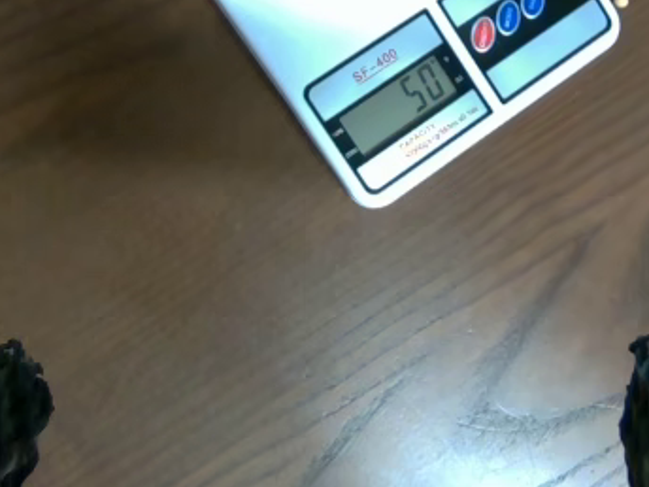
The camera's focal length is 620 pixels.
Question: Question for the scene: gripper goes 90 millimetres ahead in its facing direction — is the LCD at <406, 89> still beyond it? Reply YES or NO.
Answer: YES

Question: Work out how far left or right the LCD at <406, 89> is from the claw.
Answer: right: 1.1 inches

